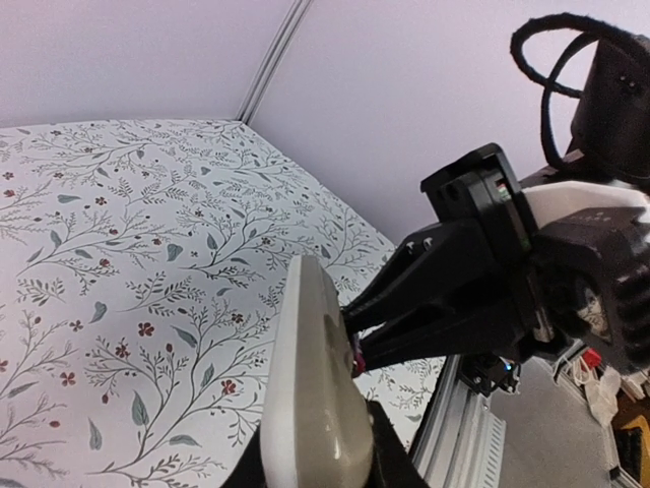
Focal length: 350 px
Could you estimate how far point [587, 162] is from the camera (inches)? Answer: 5.4
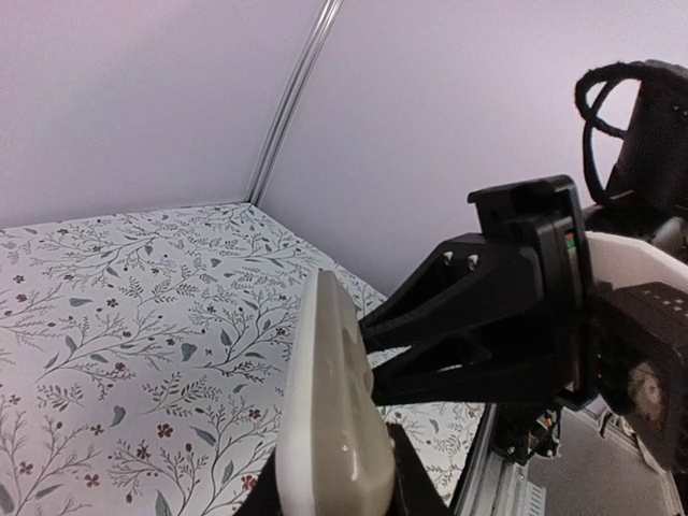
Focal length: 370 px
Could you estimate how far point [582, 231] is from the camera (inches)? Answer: 4.6
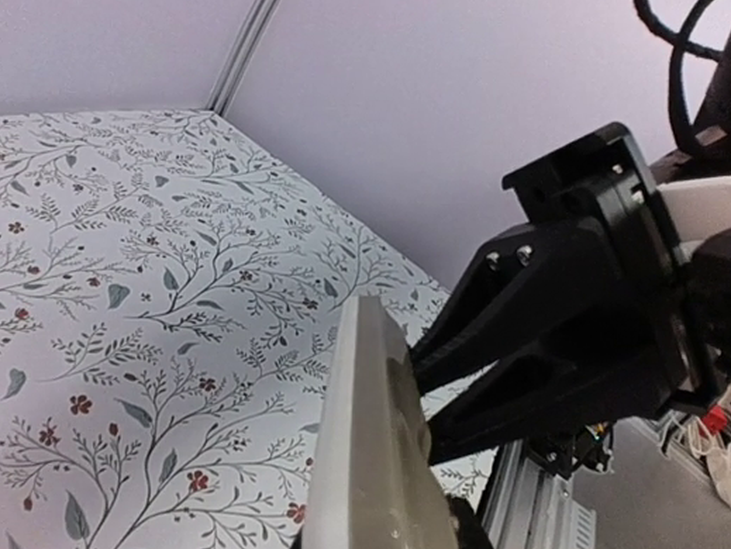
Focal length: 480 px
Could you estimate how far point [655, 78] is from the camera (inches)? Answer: 22.4
